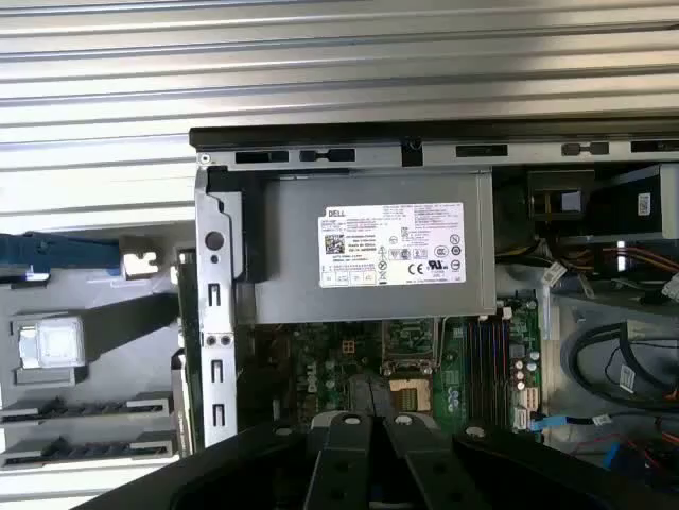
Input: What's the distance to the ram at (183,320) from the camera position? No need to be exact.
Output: 30 cm
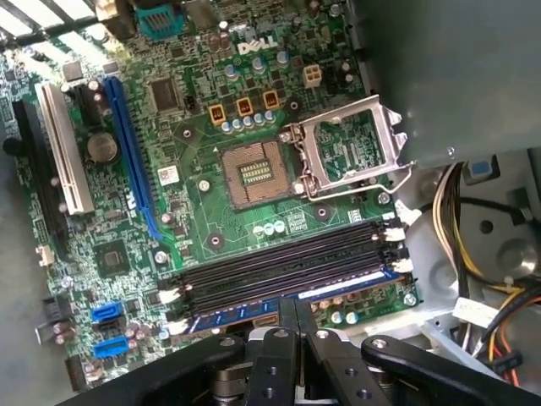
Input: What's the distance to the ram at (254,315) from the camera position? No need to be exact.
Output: 20 cm
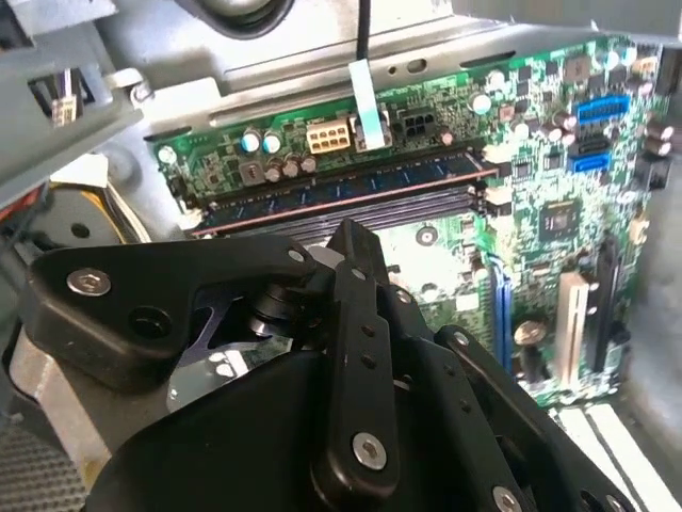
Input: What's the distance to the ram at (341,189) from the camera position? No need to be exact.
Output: 19 cm
